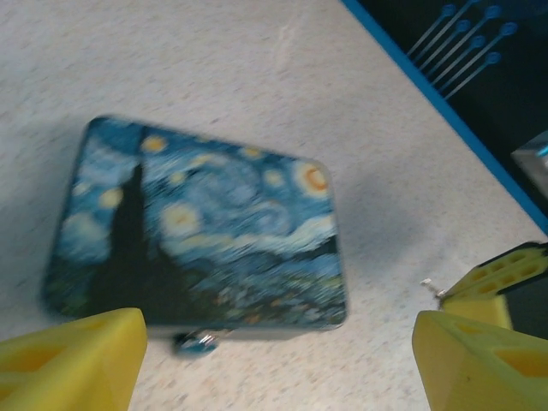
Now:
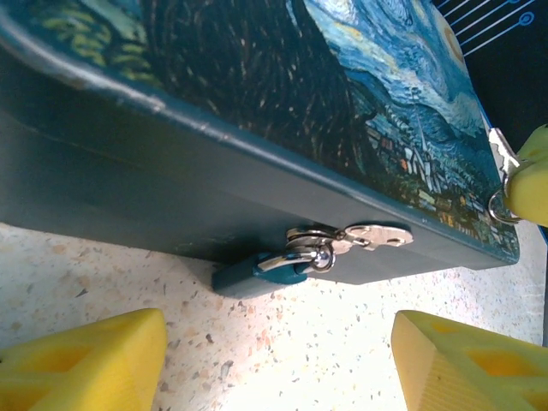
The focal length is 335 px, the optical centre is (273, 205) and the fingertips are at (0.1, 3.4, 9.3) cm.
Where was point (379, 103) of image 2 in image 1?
[205, 272]
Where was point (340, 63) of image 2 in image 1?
[177, 265]
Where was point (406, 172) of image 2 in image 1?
[216, 305]
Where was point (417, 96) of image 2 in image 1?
[246, 250]
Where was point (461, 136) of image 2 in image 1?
[294, 256]
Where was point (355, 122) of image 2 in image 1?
[181, 292]
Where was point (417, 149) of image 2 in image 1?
[233, 287]
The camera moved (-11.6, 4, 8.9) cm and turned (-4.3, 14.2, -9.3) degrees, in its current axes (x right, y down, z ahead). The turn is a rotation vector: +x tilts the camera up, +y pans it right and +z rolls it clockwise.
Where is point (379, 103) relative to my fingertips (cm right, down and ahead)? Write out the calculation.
Match in image 1: (205, 272)
Lens distortion: small
With the camera's turn undone = (205, 272) rotated by (4.3, -14.2, 9.3) degrees = (105, 231)
Disparity in x = 105 - 379 = -274 px
Pixels from centre = 105 - 273 = -168 px
Depth = (focal length × move right - pixels from centre × move ahead) / disparity = (335 × (-11.6) - (-168) × 8.9) / (-274) = (-3886 - (-1495.2)) / (-274) = -2390.8 / (-274) = 8.7 cm
Right of the camera = (x - centre x) × depth / focal length = (379 - 273) × 8.7 / 335 = 2.8 cm
Down from the camera = (y - centre y) × depth / focal length = (103 - 205) × 8.7 / 335 = -2.6 cm
From the fingertips = (right, down, depth) - fingertips = (2.8, -2.6, 8.7) - (0.1, 3.4, 9.3) = (2.7, -6.0, -0.6) cm
Between the fingers? no
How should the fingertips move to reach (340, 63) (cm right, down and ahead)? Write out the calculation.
Match in image 1: (177, 265)
Lens distortion: small
With the camera's turn undone = (177, 265) rotated by (4.3, -14.2, 9.3) degrees = (72, 220)
Disparity in x = 72 - 340 = -268 px
Pixels from centre = 72 - 273 = -201 px
Depth = (focal length × move right - pixels from centre × move ahead) / disparity = (335 × (-11.6) - (-201) × 8.9) / (-268) = (-3886 - (-1788.9)) / (-268) = -2097.1 / (-268) = 7.8 cm
Right of the camera = (x - centre x) × depth / focal length = (340 - 273) × 7.8 / 335 = 1.6 cm
Down from the camera = (y - centre y) × depth / focal length = (63 - 205) × 7.8 / 335 = -3.3 cm
From the fingertips = (right, down, depth) - fingertips = (1.6, -3.3, 7.8) - (0.1, 3.4, 9.3) = (1.5, -6.7, -1.5) cm
Between the fingers? no
